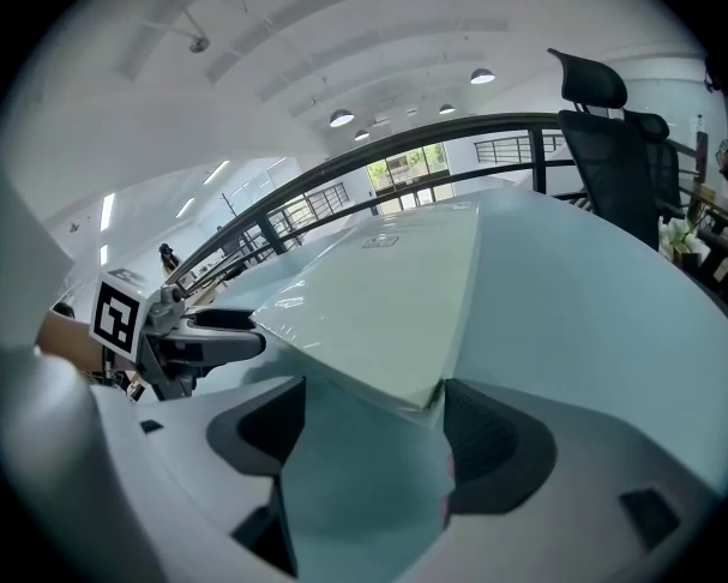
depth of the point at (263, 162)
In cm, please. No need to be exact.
Roughly 402 cm from the viewpoint.
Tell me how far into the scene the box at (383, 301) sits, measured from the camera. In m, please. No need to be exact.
Estimated at 0.12 m.
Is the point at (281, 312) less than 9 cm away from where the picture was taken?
No
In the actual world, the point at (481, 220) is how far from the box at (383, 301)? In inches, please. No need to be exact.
Around 14 in.
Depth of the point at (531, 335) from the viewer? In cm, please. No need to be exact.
The camera is 13 cm from the point at (531, 335).
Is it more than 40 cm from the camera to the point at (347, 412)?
No
